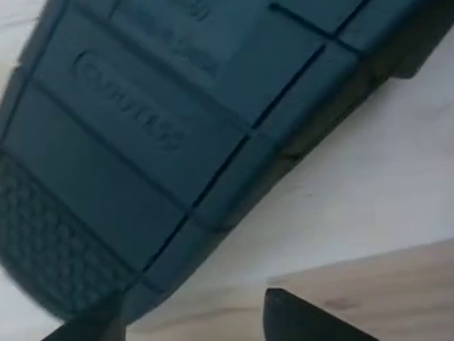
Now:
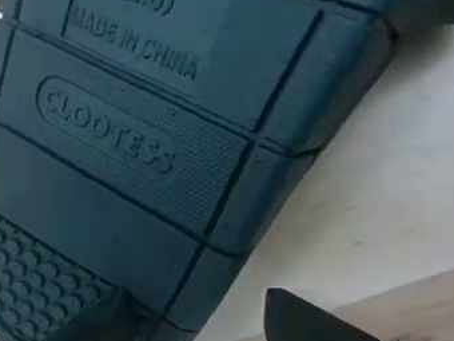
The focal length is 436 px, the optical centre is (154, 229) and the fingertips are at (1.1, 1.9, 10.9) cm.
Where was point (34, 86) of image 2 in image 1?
[74, 55]
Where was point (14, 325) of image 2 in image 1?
[16, 259]
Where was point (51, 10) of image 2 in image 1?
out of view
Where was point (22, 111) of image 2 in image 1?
[58, 75]
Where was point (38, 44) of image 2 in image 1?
[84, 21]
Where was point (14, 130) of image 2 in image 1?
[46, 89]
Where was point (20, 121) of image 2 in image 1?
[55, 82]
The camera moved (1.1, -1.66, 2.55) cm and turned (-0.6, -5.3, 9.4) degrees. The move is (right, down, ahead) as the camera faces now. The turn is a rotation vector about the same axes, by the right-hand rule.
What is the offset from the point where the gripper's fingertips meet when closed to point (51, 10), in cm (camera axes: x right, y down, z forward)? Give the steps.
In image 1: out of view, so can't triangulate
Estimated depth ~ 9.5 cm
Right of the camera = (x - centre x) * depth / focal length = (51 - 154) * 9.5 / 436 = -2.2 cm
Down from the camera = (y - centre y) * depth / focal length = (10 - 229) * 9.5 / 436 = -4.8 cm
From the fingertips = (right, down, depth) - fingertips = (-2.2, -4.8, 9.5) - (1.1, 1.9, 10.9) = (-3.3, -6.7, -1.4) cm
Between the fingers? no
